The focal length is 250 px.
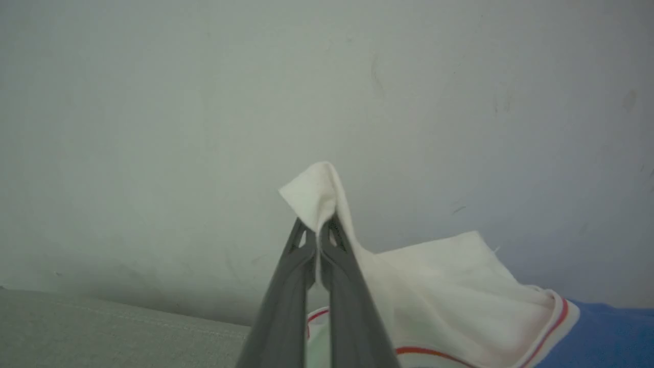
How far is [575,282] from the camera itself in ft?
1.022

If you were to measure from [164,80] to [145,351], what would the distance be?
250 mm

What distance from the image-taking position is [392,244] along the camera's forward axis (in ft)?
0.999

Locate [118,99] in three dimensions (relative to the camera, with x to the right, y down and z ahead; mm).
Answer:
(-212, -79, 250)

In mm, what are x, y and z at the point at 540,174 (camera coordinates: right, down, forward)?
(240, -3, 273)

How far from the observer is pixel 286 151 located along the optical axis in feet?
0.853

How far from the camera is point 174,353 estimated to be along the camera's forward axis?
21.4cm

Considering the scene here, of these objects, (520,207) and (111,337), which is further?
(520,207)

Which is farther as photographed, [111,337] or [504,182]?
[504,182]

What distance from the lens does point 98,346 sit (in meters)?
0.204

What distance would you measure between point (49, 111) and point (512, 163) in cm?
51.0

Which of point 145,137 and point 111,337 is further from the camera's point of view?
point 145,137

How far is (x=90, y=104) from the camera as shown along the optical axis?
9.99 inches

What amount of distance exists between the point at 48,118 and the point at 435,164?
426 mm

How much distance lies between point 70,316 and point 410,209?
34.7 centimetres

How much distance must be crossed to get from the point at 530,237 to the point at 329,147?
0.851 ft

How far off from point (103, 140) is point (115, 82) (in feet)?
0.242

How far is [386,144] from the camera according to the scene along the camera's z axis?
26.3cm

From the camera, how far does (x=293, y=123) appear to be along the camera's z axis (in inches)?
10.15

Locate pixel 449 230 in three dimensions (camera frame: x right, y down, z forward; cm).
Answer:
(14.0, 6.1, 28.4)

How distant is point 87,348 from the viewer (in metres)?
0.200
